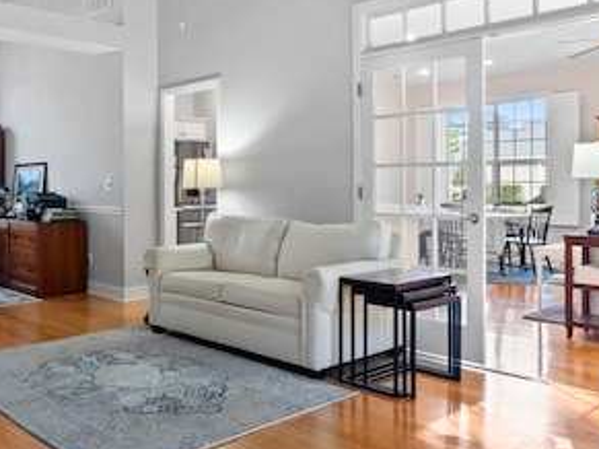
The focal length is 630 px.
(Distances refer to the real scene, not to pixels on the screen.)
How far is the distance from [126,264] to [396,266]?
3.05 m

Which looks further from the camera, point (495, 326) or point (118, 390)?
point (495, 326)

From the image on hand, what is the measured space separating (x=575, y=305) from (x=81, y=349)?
383 cm

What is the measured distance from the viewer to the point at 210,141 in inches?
312

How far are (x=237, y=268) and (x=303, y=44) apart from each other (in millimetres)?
1857

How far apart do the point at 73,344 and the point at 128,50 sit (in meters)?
3.07

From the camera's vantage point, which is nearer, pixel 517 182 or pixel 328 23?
pixel 328 23

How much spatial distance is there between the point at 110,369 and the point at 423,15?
3121mm

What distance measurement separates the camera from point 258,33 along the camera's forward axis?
5.26 m

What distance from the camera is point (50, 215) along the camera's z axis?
6.48m

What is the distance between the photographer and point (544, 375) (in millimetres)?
4099

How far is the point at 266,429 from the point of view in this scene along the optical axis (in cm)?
312

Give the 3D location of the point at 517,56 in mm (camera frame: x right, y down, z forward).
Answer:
(2694, -2124, 8098)

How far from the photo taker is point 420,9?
14.1 ft

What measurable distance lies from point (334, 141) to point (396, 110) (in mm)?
538

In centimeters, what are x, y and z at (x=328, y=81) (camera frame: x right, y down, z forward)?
(21, -111, 482)

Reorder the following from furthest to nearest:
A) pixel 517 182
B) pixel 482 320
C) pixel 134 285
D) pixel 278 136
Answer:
pixel 517 182 > pixel 134 285 > pixel 278 136 > pixel 482 320

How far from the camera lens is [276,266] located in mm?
4710

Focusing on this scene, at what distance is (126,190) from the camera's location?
615 centimetres

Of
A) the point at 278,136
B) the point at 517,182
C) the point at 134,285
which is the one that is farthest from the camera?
the point at 517,182

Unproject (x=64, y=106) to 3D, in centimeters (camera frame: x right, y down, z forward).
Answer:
(-275, -139, 700)

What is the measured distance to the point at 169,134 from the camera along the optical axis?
251 inches
